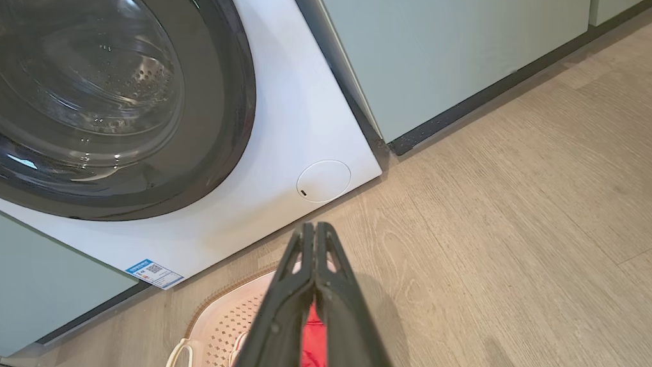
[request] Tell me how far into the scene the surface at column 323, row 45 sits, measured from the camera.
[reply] About 48.1 cm from the camera.
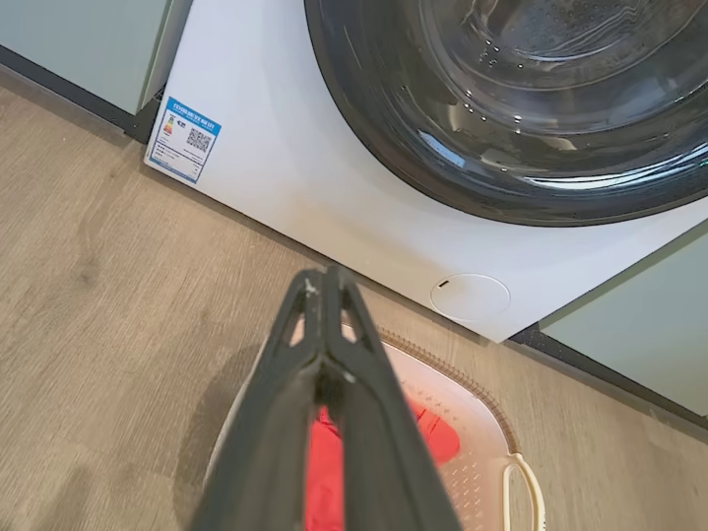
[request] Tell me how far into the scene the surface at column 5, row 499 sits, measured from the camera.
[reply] About 39.7 cm from the camera.
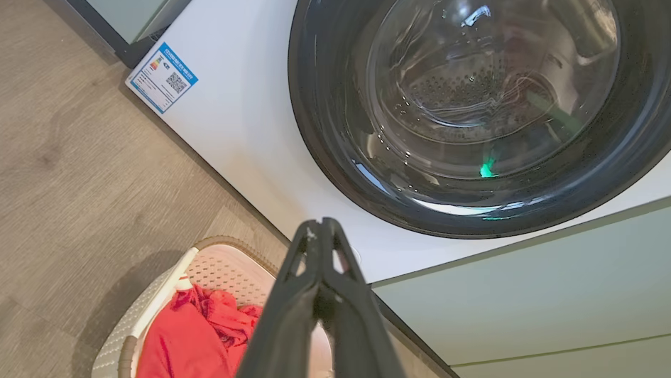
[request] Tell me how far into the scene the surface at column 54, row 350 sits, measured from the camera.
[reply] About 37.8 cm from the camera.
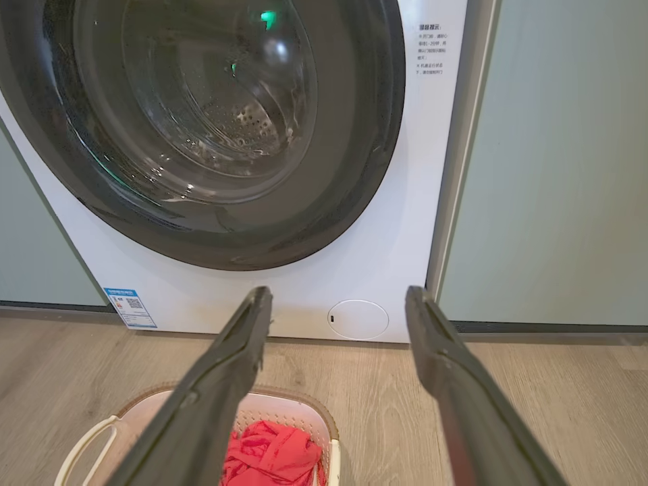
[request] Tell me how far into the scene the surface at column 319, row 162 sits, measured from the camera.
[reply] About 40.9 cm from the camera.
